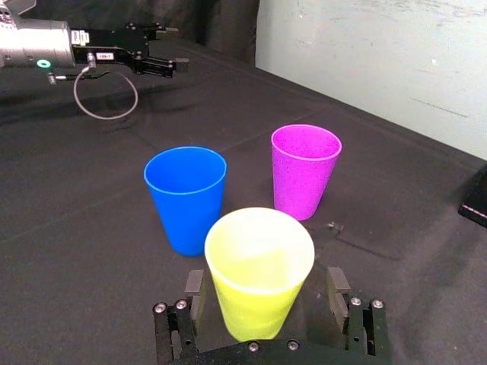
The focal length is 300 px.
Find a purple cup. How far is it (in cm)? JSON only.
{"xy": [307, 150], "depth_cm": 31.2}
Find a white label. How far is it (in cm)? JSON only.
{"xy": [107, 56], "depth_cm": 40.4}
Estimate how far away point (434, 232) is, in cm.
30.1
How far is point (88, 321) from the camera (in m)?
0.218
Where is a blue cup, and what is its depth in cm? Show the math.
Pixel: (185, 176)
Endpoints: (175, 250), (188, 147)
Apparent size = sqrt((188 - 175)^2 + (250 - 147)^2) = 104 px
Real size: about 9.2 cm
Depth = focal length * real size / apparent size = 300 * 9.2 / 104 = 26.5 cm
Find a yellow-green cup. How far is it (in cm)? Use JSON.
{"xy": [259, 251], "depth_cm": 21.0}
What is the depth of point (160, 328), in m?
0.145
